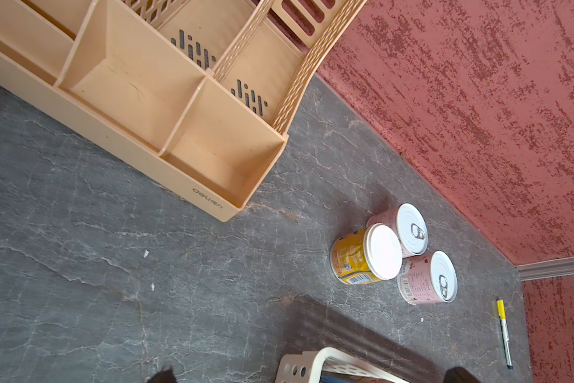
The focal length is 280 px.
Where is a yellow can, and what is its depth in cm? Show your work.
Location: (366, 253)
Endpoints: (330, 261), (401, 247)
Span in pixels = sqrt((401 - 330)^2 + (261 - 247)^2) = 72 px
Actual span ≈ 9.4 cm
Depth = focal length * actual span / span in pixels = 280 * 9.4 / 72 = 36.6 cm
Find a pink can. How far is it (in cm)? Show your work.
Location: (426, 279)
Endpoints: (396, 280), (456, 275)
Span in pixels = sqrt((456 - 396)^2 + (280 - 275)^2) = 60 px
Actual span ≈ 9.7 cm
Depth = focal length * actual span / span in pixels = 280 * 9.7 / 60 = 45.3 cm
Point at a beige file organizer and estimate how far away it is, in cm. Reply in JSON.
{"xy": [163, 66], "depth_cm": 23.4}
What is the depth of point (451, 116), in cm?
51.3
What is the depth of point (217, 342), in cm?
27.3
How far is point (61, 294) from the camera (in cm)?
21.5
